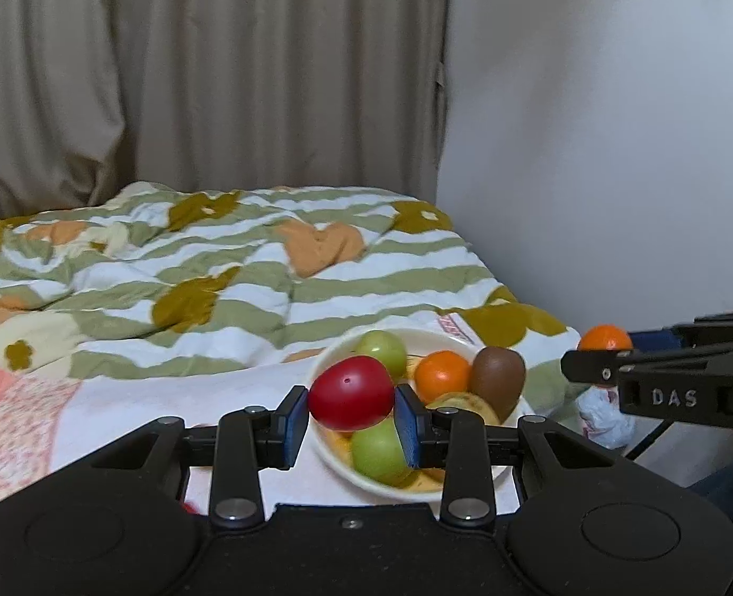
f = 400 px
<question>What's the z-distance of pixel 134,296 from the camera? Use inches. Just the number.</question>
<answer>28.8</answer>
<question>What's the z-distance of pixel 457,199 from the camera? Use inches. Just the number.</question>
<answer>51.6</answer>
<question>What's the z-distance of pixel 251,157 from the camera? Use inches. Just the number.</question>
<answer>52.2</answer>
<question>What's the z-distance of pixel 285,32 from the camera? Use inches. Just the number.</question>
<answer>41.7</answer>
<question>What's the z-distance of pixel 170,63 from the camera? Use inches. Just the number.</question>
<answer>39.3</answer>
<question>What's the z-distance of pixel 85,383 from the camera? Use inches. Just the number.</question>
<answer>14.6</answer>
